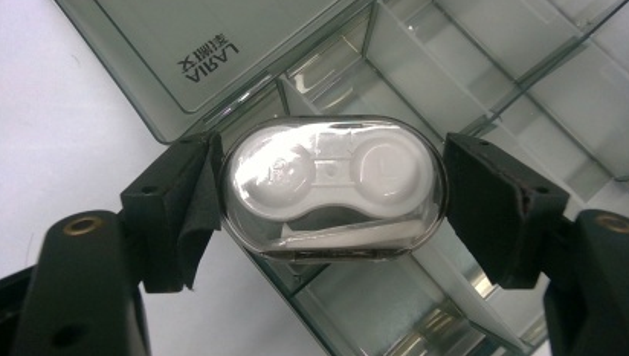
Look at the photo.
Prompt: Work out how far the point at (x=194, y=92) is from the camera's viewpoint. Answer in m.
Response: Somewhere near 0.163 m.

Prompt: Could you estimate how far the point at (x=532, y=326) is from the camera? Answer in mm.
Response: I'd estimate 147 mm.

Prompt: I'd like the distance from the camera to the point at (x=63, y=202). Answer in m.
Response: It's 0.156 m away.

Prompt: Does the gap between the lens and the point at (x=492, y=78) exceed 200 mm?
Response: no

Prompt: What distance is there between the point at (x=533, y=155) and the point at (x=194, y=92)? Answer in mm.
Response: My estimate is 167 mm.

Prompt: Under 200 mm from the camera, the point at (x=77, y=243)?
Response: yes

